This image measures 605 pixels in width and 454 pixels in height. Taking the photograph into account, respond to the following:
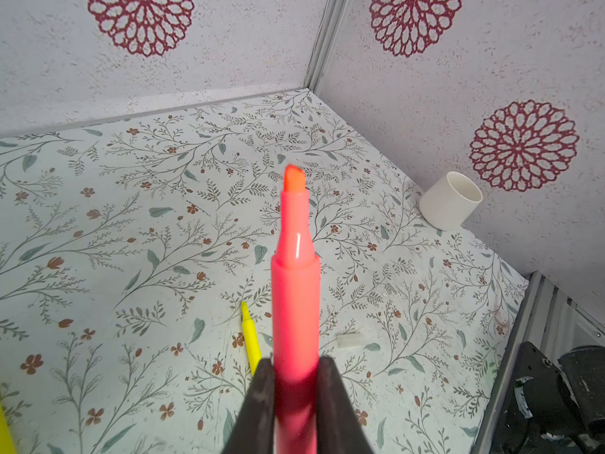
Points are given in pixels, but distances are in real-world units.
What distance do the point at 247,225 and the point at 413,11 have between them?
573mm

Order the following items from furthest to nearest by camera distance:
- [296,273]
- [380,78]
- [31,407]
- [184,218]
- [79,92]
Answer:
[380,78] → [79,92] → [184,218] → [31,407] → [296,273]

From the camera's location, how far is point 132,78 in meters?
0.49

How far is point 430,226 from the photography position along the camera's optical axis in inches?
22.82

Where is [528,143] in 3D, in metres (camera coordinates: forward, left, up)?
(0.531, -0.448, 0.155)

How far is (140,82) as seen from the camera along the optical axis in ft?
1.65

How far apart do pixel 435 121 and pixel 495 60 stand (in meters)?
0.15

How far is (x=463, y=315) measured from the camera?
464 millimetres

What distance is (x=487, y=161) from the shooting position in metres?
0.59

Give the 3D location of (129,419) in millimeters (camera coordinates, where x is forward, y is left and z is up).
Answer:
(258, 167, -174)

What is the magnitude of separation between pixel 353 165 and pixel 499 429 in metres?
0.49

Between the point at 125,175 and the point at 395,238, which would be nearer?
the point at 125,175

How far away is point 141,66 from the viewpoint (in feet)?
1.60

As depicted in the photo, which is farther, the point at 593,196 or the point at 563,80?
the point at 593,196

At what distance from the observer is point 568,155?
499 mm

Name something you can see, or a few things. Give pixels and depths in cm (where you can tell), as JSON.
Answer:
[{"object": "red-pink pen", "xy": [296, 273], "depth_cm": 7.7}, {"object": "loose clear cap", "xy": [350, 340]}, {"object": "table", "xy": [105, 190], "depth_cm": 38.8}, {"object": "yellow pen", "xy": [249, 340], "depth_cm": 32.4}]

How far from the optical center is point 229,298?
355mm

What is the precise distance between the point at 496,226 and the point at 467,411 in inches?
16.39
